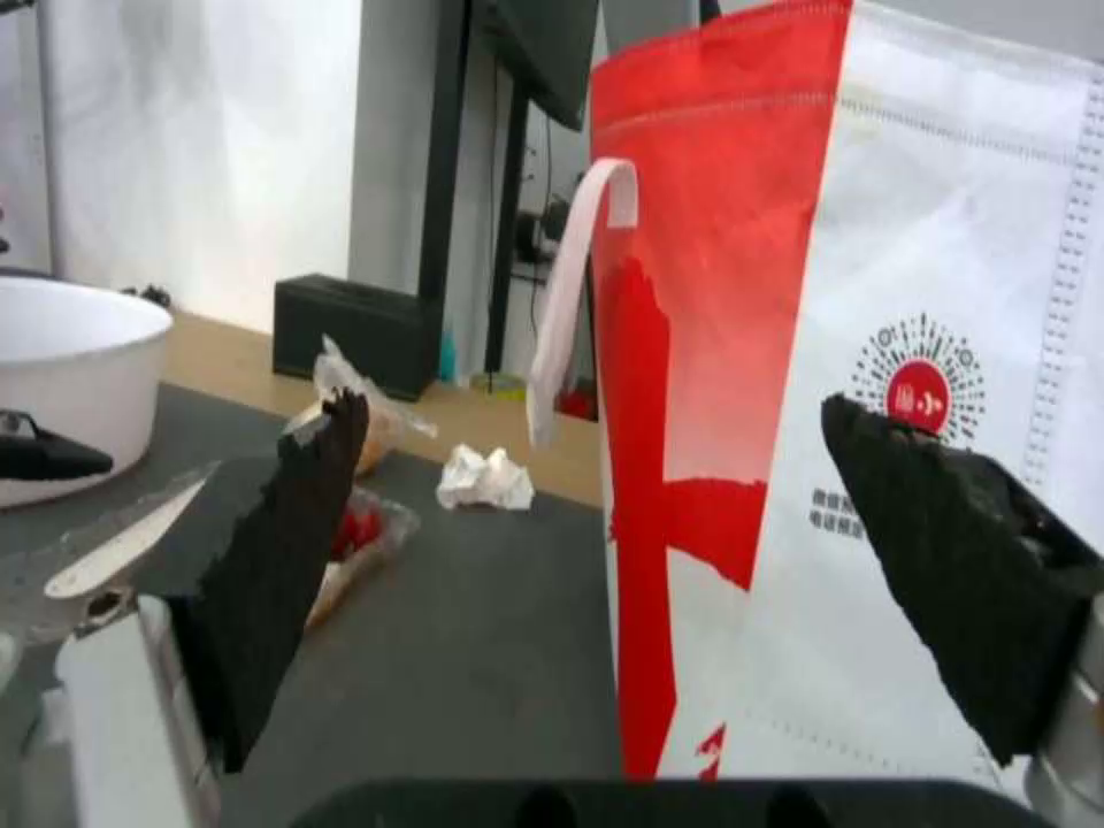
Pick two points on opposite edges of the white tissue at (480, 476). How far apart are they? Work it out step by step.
Physical size ≈ 8.9 cm
Endpoints: (442, 476), (529, 477)
Size in pixels = √((529 - 442)² + (477 - 476)²) = 87 px
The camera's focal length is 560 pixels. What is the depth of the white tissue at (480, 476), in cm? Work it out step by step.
Distance = focal length · physical size / size in pixels = 560 · 8.9 / 87 = 57.3 cm
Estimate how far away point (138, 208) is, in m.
0.942
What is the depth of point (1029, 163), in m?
0.190
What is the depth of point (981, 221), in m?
0.193
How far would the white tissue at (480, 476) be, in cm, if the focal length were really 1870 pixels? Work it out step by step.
Distance = focal length · physical size / size in pixels = 1870 · 8.9 / 87 = 191.3 cm
